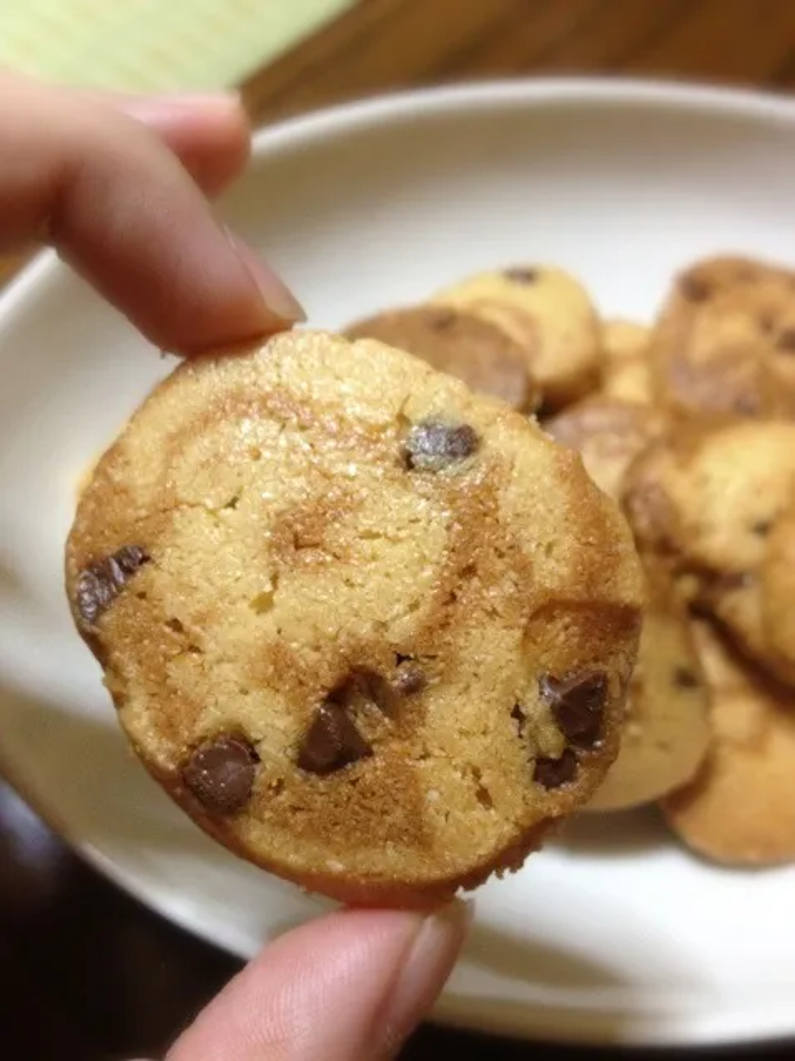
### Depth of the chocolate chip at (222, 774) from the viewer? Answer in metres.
~0.157 m

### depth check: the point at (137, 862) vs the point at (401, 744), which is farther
The point at (137, 862)

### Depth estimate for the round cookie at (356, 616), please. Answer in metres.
~0.158 m

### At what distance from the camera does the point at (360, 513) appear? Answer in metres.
~0.160 m

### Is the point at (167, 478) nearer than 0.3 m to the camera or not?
Yes

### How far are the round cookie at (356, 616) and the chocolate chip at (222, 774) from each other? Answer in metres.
~0.018 m

